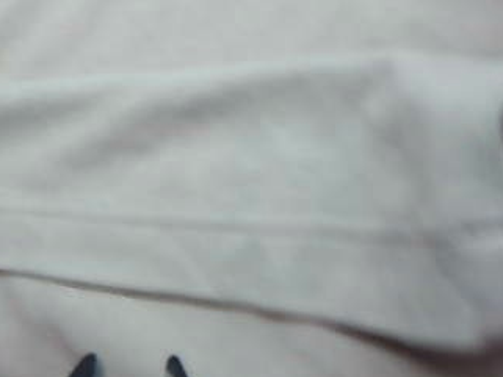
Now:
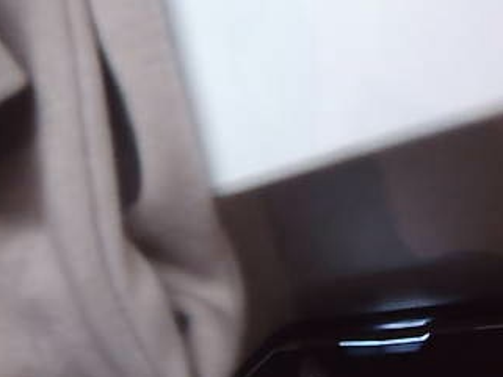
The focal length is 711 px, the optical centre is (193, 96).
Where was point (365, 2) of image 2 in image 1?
out of view
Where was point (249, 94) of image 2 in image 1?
out of view
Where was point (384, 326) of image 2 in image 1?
out of view
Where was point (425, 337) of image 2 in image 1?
out of view
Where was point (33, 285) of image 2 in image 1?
out of view
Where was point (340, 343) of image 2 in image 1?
out of view
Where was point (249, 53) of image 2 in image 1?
out of view
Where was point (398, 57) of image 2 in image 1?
out of view
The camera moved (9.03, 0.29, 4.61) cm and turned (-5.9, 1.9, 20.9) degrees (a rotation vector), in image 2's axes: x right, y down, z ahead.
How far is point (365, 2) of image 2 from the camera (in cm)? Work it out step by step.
Match in image 1: out of view, so can't triangulate
Estimated depth ≈ 8.4 cm
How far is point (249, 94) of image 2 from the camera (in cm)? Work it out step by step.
Match in image 1: out of view, so can't triangulate
Estimated depth ≈ 9.4 cm
